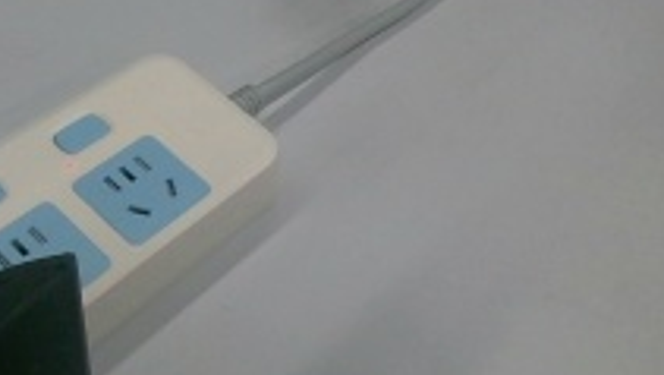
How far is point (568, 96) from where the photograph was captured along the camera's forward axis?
12.98 inches

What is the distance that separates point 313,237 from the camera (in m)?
0.265

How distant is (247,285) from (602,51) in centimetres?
22.5

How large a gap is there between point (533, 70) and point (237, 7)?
147 mm

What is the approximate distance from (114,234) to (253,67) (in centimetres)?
12.1

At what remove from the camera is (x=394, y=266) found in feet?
0.859

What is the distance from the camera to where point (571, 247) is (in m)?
0.278

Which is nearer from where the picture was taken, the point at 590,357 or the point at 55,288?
the point at 55,288

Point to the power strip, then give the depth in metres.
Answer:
[20, 234], 0.217 metres

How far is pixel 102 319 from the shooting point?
218 mm

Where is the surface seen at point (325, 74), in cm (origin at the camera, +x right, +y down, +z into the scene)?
(-0.3, -5.1, 31.7)

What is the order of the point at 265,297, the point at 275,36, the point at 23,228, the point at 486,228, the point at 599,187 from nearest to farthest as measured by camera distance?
the point at 23,228 < the point at 265,297 < the point at 486,228 < the point at 599,187 < the point at 275,36

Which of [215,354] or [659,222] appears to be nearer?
[215,354]

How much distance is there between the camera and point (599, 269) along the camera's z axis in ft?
0.896

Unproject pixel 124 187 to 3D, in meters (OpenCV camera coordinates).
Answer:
(-0.070, 0.000, 0.233)

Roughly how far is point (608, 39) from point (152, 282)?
0.265 m

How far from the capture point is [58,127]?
24.5cm

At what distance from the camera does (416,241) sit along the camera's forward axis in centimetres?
27.0
